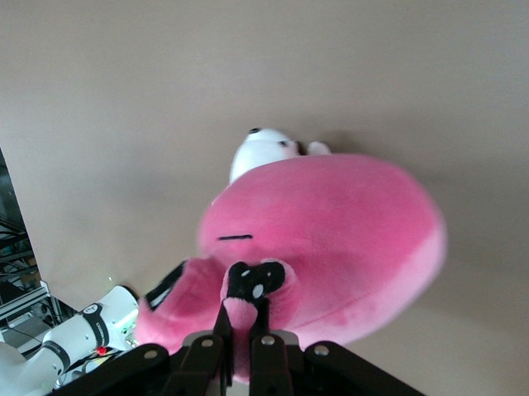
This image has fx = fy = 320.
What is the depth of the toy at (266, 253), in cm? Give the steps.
Real span ≈ 12.6 cm
Endpoints: (205, 213), (380, 327)
Apparent span = √((380 - 205)² + (327 - 213)²) = 209 px
Depth = focal length × real span / apparent span = 320 × 12.6 / 209 = 19.3 cm
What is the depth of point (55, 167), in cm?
104.1
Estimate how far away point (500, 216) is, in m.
0.426
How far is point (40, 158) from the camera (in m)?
1.080
